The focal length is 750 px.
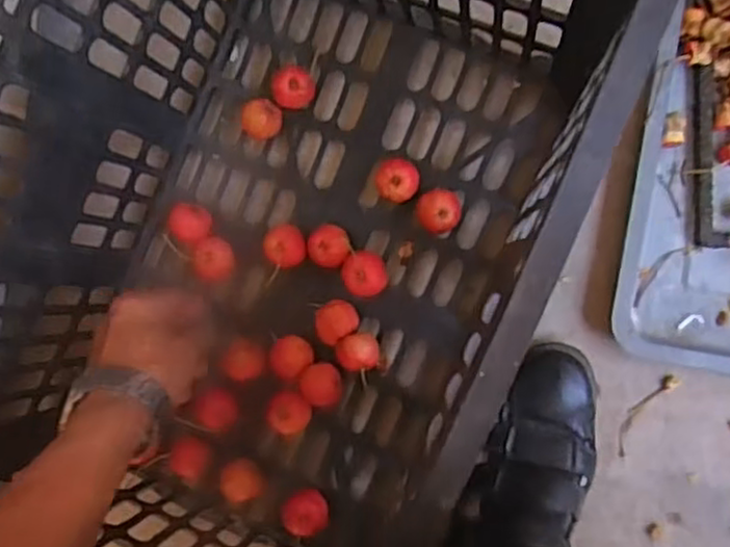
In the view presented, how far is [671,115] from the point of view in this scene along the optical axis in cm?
56.5

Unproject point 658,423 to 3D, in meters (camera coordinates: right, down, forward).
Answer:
(0.230, 0.117, 0.583)

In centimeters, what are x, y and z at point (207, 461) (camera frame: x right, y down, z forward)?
(-12.7, 15.2, 60.3)

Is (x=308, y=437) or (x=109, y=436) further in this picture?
(x=308, y=437)

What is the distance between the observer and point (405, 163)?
582 mm

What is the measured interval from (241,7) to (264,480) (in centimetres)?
39.0

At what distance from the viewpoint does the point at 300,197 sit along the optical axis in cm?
62.1

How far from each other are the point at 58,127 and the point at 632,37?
33.5 cm

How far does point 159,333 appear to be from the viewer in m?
0.466

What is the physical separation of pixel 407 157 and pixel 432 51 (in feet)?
0.279

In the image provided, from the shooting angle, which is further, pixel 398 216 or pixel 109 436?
pixel 398 216

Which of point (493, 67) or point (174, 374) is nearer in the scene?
point (174, 374)

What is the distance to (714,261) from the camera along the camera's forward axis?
57.9 cm

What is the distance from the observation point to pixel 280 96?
1.936 feet

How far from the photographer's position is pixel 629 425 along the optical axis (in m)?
0.586

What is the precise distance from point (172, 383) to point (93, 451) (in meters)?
0.086

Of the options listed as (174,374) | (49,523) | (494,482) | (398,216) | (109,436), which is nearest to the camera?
(49,523)

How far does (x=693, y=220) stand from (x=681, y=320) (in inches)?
3.07

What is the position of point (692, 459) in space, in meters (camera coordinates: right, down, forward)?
(0.255, 0.144, 0.581)

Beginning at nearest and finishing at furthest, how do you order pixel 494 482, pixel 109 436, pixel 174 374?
1. pixel 109 436
2. pixel 174 374
3. pixel 494 482

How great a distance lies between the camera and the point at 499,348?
1.104ft

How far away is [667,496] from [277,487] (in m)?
0.309

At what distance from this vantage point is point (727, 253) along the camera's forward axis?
0.578m
